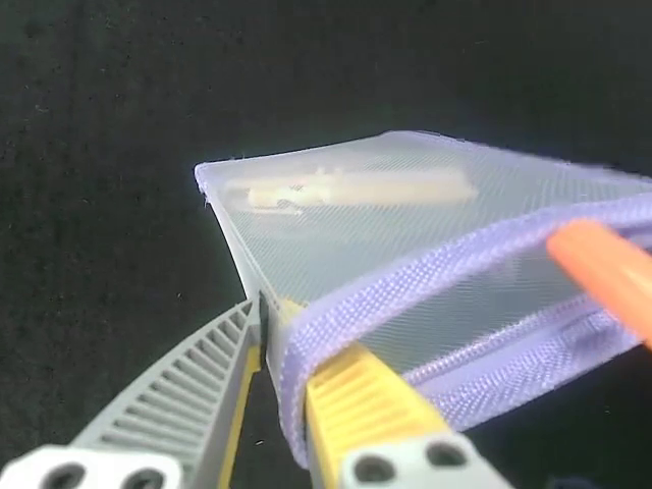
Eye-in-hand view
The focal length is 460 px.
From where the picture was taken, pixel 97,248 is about 10.9 inches away.
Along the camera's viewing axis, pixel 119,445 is 3.1 inches out.
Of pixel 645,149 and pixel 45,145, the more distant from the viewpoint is pixel 645,149.
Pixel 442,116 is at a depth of 12.0 inches.
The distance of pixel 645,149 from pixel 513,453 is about 8.9 inches.
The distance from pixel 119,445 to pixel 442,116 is 11.0 inches.
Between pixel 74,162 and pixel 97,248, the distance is 2.1 inches.
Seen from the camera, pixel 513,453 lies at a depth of 12.2 inches.
